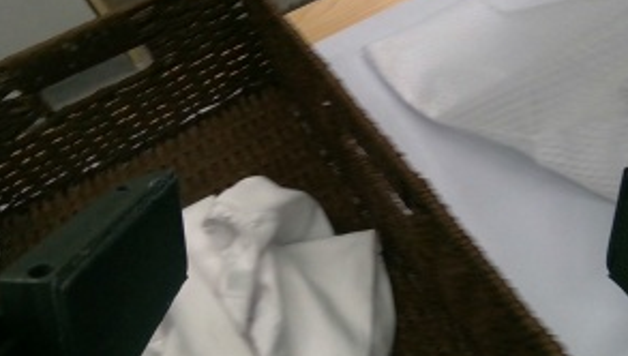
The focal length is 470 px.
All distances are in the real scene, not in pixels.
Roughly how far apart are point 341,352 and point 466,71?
0.829ft

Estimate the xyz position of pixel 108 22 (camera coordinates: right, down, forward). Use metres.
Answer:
(-0.140, -0.106, 0.323)

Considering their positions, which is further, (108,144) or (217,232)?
(108,144)

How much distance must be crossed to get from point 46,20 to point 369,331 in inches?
54.08

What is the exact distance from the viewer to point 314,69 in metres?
0.267

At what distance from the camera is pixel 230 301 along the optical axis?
0.248 meters

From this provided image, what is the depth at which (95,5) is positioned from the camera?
131.6 cm

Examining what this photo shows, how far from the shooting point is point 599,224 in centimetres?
28.8

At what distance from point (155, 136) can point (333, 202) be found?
0.558 ft

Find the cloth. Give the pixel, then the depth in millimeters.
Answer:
(298, 322), 251 millimeters

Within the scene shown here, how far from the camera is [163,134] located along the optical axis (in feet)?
1.321

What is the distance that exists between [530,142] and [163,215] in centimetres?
30.9

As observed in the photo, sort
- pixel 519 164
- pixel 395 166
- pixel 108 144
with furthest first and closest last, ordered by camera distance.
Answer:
1. pixel 108 144
2. pixel 519 164
3. pixel 395 166

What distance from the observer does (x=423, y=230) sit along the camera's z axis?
0.218 metres

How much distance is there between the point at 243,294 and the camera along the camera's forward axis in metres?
0.249

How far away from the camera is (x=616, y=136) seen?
32.0 centimetres

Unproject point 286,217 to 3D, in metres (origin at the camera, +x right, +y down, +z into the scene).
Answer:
(-0.016, 0.024, 0.286)

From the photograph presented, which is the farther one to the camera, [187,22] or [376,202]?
[187,22]
